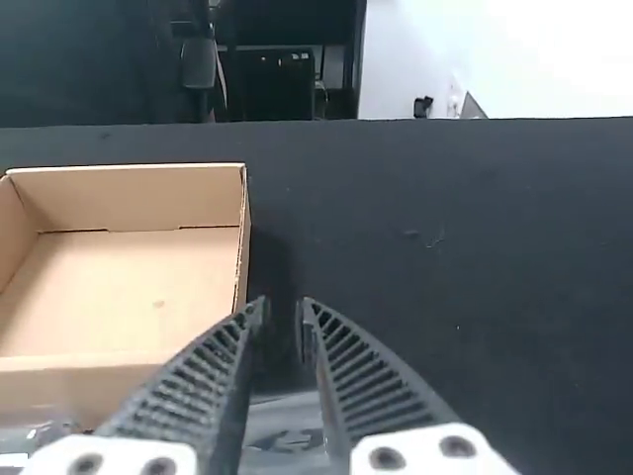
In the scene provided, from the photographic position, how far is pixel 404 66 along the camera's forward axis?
1618 millimetres

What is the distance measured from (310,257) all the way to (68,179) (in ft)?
0.56

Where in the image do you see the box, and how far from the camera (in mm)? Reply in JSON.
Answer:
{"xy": [130, 287], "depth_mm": 292}

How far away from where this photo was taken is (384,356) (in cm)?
10.4

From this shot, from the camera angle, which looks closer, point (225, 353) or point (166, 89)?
point (225, 353)

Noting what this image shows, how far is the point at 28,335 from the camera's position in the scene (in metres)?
0.27

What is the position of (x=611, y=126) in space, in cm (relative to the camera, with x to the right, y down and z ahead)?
(26.9, -9.6, 40.1)

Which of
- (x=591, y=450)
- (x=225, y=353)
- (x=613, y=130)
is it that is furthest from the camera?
(x=613, y=130)

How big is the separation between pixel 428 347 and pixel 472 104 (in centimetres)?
118.5

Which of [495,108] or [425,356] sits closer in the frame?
[425,356]

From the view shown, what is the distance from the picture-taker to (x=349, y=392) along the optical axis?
0.310 ft

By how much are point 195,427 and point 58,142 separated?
1.358 ft

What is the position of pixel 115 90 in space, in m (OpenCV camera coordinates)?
(-0.320, -0.235, 0.740)

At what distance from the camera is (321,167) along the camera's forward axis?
0.37 metres

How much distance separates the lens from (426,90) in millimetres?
1657

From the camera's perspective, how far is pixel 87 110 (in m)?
0.75

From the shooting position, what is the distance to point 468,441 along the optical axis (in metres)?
0.08

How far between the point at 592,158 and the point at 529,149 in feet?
0.16
